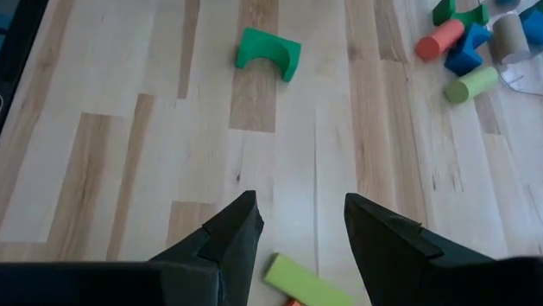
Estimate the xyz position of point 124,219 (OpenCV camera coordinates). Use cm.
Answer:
(-12.1, 5.4, 23.1)

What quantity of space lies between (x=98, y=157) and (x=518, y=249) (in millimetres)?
436

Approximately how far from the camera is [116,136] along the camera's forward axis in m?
0.251

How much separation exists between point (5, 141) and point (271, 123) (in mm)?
226

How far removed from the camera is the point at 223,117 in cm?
27.7

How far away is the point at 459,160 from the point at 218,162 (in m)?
0.275

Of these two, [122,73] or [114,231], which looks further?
[122,73]

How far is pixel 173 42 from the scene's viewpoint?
293 millimetres

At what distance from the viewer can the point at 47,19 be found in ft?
0.895

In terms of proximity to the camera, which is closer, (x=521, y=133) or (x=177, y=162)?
(x=177, y=162)

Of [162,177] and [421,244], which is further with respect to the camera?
[162,177]

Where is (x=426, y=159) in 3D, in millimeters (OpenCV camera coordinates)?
(174, 7, 310)

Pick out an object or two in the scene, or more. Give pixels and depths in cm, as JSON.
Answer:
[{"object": "lime-green bar", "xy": [306, 286], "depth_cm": 22.9}]

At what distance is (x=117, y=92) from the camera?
0.264m

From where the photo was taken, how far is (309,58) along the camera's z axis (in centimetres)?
32.2

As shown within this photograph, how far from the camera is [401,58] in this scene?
0.351 m

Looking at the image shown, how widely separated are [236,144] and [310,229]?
0.106 metres

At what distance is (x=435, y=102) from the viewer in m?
0.340
